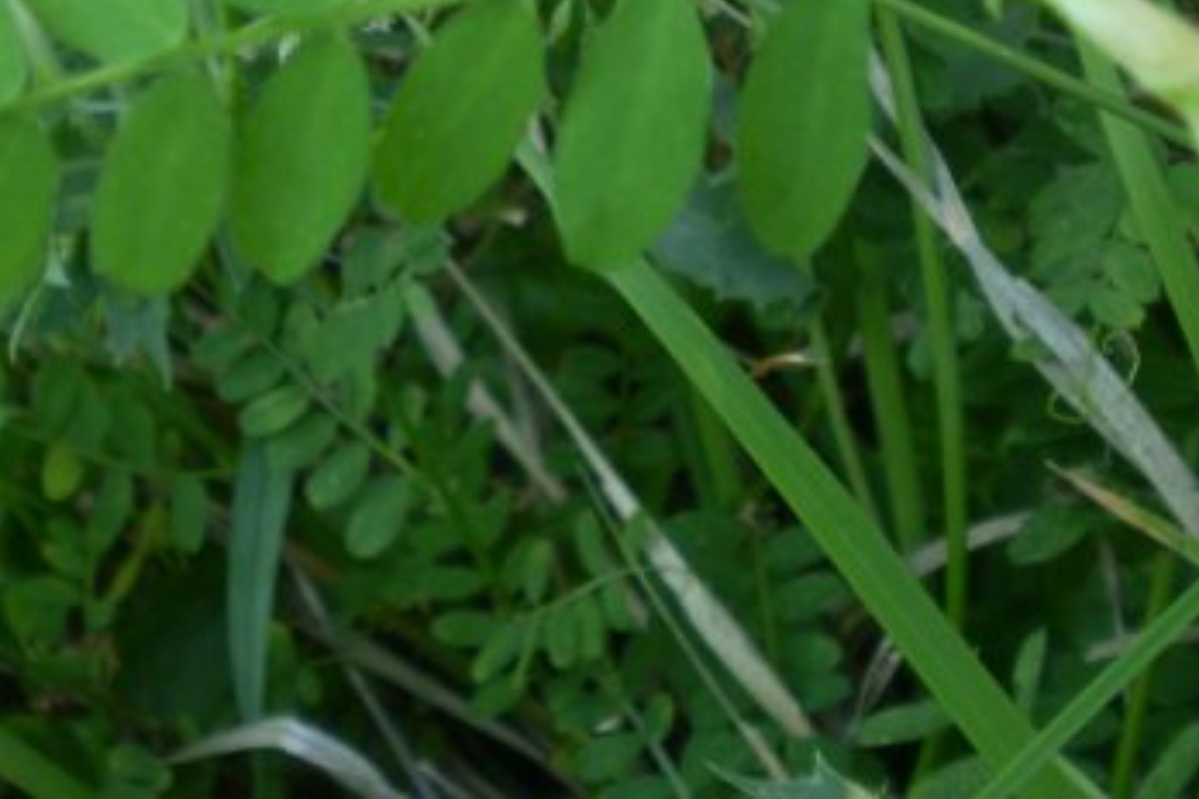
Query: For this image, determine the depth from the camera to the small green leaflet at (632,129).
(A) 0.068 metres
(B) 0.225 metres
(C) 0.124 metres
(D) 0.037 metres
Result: B
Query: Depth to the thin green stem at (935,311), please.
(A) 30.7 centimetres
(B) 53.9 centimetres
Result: A
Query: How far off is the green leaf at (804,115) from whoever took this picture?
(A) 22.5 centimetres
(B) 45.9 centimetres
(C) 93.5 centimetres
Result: A
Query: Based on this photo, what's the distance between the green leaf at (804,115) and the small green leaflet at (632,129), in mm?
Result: 9 millimetres
